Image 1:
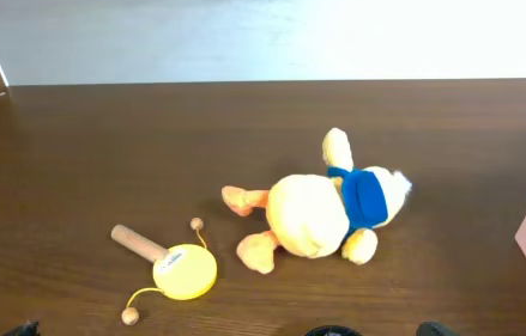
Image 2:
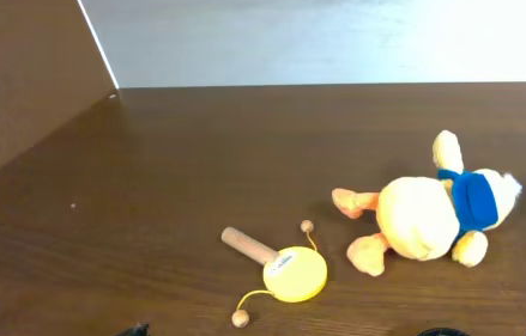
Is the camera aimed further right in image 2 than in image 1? No.
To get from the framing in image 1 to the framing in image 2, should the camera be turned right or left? Left.
